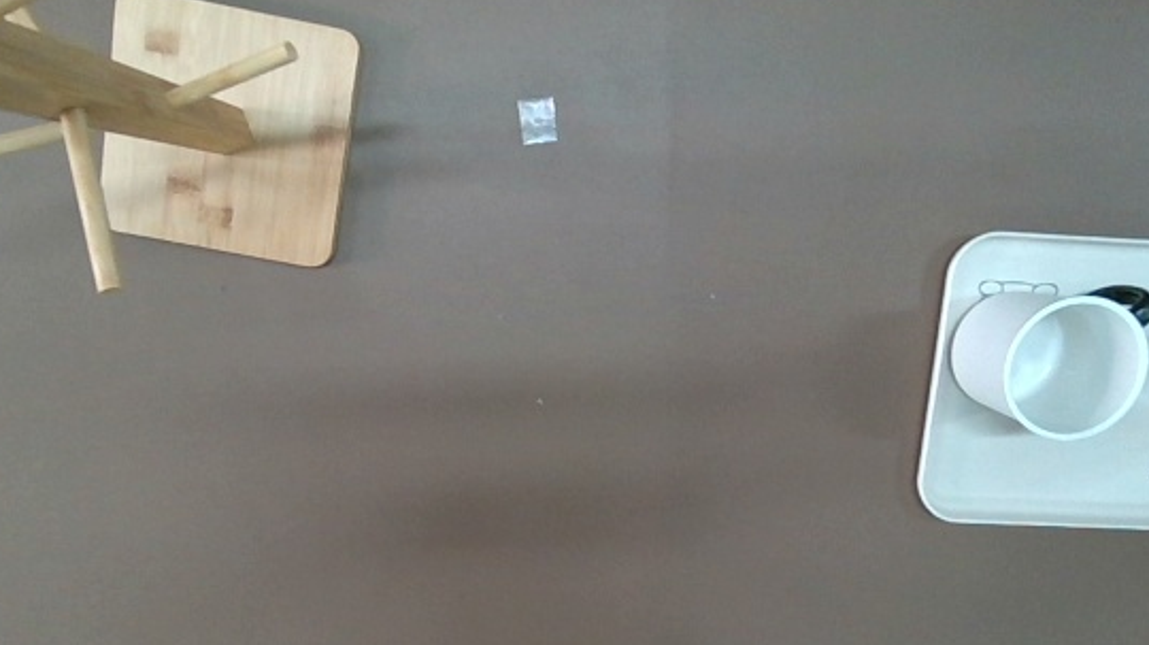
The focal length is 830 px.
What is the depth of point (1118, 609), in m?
0.655
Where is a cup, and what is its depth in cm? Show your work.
Location: (1050, 360)
Endpoints: (1053, 296), (1053, 439)
Size in pixels = 439 - 296 = 143 px
True size ≈ 9.7 cm
Depth = focal length · true size / size in pixels = 830 · 9.7 / 143 = 56.3 cm
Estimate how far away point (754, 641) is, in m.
0.651
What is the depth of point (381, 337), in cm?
59.7
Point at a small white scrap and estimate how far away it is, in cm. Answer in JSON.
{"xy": [535, 113], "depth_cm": 56.9}
